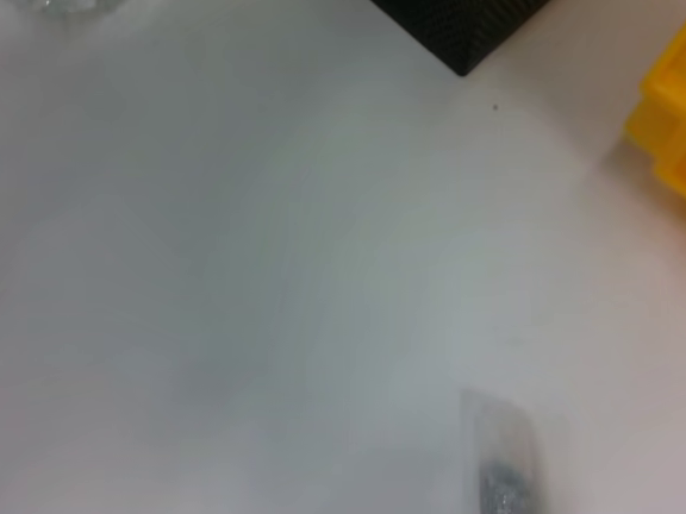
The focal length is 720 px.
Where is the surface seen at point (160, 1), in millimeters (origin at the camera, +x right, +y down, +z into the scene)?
(-63, -89, 253)

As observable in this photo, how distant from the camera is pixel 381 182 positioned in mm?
231

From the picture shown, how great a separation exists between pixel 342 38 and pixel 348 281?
8.5 centimetres

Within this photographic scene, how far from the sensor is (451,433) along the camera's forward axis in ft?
0.69

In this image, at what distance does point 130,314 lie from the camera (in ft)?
0.73

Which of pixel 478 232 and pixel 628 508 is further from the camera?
pixel 478 232

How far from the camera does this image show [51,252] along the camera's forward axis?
23.0 cm

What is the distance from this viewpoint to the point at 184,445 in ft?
0.70

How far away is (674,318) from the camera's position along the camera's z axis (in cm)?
21.6

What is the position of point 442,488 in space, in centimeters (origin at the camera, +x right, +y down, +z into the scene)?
(2.8, 6.6, 20.6)

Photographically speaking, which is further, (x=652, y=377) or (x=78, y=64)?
(x=78, y=64)

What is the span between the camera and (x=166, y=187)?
23.4cm

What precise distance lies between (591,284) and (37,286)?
0.560ft

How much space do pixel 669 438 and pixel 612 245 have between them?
2.29 inches

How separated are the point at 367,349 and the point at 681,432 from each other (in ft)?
0.30

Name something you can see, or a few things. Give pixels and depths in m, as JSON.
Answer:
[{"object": "trash can", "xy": [678, 107], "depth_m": 0.170}, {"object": "pen holder", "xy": [463, 13], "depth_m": 0.209}]

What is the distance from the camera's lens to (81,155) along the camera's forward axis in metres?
0.24
